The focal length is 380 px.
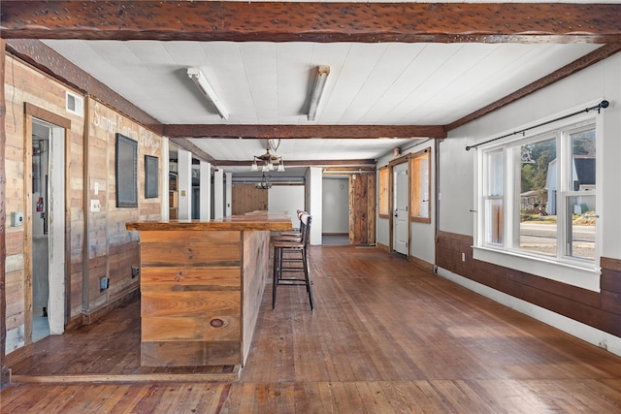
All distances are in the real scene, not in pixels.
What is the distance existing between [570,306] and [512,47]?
87.7 inches

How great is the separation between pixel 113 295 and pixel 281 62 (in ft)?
9.83

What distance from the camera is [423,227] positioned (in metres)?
6.76

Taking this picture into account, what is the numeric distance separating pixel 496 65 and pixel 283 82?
6.27 ft

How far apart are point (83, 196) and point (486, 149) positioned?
448 centimetres

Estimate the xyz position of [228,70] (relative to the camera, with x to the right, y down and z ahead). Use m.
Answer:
(-0.73, -1.22, 3.39)

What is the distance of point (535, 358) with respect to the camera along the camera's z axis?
110 inches

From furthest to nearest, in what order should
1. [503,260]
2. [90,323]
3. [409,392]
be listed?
1. [503,260]
2. [90,323]
3. [409,392]

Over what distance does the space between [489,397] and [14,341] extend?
316cm

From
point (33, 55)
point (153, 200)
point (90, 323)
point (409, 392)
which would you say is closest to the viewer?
point (409, 392)

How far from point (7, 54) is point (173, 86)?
1.43m

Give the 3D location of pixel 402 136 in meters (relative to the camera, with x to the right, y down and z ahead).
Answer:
(1.37, -1.06, 5.69)

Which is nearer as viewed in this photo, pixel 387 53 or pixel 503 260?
pixel 387 53

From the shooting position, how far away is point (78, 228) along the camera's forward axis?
11.3 feet

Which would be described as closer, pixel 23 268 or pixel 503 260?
pixel 23 268

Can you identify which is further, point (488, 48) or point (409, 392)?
point (488, 48)

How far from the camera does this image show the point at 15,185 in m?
2.67

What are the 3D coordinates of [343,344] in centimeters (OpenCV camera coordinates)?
(26, 111, 306)

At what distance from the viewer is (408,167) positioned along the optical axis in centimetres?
742

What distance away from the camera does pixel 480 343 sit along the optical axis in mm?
3086

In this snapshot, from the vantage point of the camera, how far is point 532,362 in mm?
2732

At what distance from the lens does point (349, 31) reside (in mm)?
2225

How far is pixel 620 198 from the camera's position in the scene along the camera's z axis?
2779 millimetres
